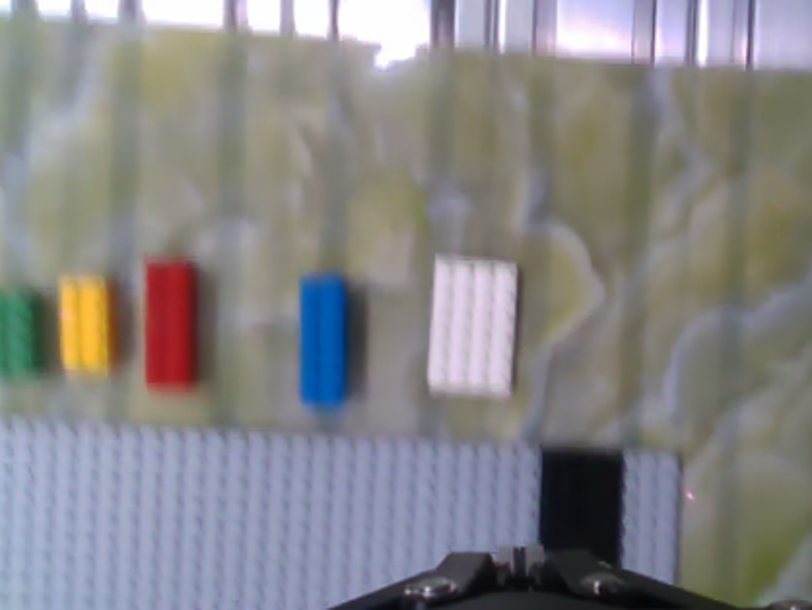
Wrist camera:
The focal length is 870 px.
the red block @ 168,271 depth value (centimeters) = 32.9
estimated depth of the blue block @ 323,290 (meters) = 0.332
